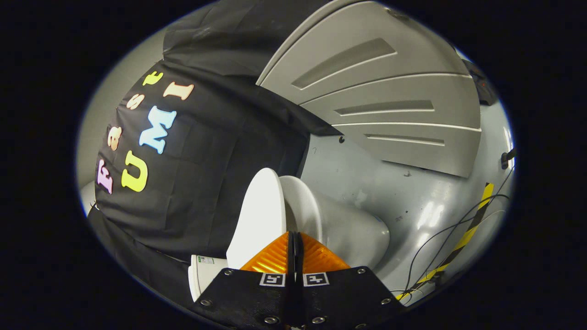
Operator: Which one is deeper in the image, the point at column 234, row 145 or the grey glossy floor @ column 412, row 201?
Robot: The point at column 234, row 145, it's more distant.
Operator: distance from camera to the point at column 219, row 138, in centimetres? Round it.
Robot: Roughly 86 cm.
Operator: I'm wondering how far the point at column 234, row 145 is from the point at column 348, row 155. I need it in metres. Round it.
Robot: Roughly 0.70 m in a straight line.
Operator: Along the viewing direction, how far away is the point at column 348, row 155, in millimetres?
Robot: The camera is 629 mm from the point at column 348, row 155.
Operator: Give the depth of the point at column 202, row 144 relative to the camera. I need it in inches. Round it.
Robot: Roughly 32 in from the viewpoint.
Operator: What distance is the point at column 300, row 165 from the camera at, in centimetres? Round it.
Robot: Around 104 cm.
